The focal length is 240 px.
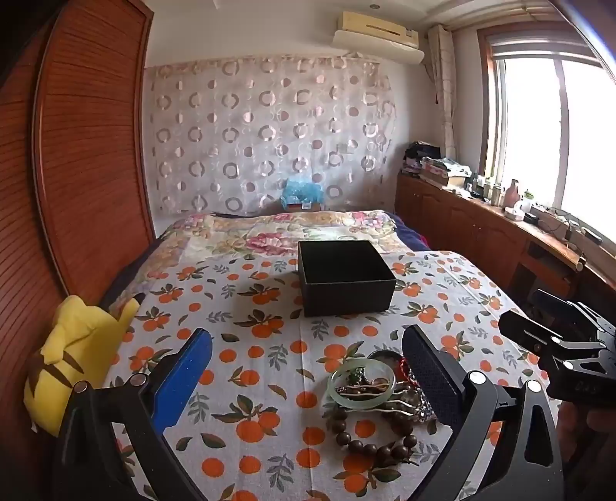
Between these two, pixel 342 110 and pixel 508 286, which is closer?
pixel 508 286

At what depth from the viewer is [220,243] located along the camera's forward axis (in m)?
1.181

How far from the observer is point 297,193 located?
207.2 cm

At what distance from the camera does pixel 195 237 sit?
117.0 cm

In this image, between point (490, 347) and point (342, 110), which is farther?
point (342, 110)

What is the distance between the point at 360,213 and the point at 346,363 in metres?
1.420

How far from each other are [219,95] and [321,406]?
2.201 metres

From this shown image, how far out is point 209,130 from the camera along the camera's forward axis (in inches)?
66.52

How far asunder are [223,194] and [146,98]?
4.175 feet

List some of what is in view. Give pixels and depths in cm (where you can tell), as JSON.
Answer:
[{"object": "wooden cabinet", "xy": [481, 227], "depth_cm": 122.4}, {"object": "yellow plush toy", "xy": [77, 347]}, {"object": "pale green bangle", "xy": [361, 384]}, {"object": "brown bead bracelet", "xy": [370, 448]}, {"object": "wooden wardrobe", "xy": [89, 154]}, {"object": "floral bed", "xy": [285, 231], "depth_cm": 132.2}]

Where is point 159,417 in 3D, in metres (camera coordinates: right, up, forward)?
(-0.048, -0.050, 0.053)

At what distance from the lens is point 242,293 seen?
14.39 inches

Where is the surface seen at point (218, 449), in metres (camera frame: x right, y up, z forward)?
(-0.081, -0.171, 0.155)

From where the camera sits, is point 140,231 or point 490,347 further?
point 140,231

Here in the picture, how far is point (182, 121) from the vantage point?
1588 mm

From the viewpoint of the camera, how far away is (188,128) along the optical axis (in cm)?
163.6

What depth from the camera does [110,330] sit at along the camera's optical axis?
42.5cm

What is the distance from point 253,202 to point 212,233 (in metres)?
0.919
